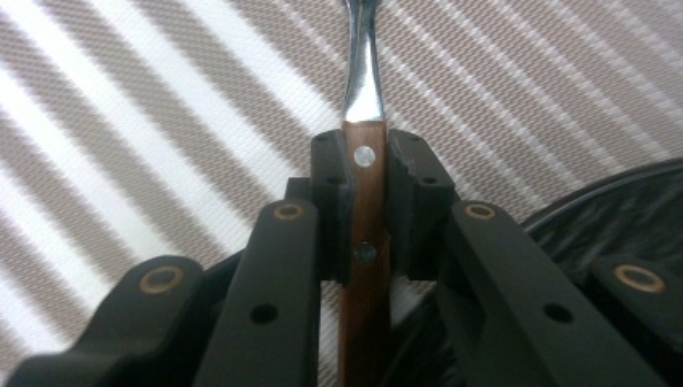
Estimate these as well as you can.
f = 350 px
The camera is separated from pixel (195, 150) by 4.4 in.
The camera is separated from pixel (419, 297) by 3.9 in.
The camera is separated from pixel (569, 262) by 3.4 in.
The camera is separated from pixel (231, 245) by 4.3 in.
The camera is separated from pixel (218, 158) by 4.4 in.
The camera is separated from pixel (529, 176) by 4.3 in.
